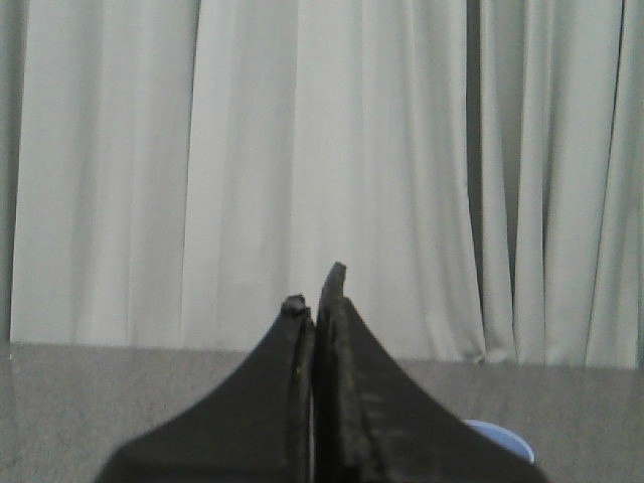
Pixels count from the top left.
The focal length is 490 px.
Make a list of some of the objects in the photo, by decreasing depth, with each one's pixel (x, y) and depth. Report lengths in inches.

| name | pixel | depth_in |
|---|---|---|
| white curtain | [186, 169] | 32.8 |
| blue plate | [507, 439] | 17.3 |

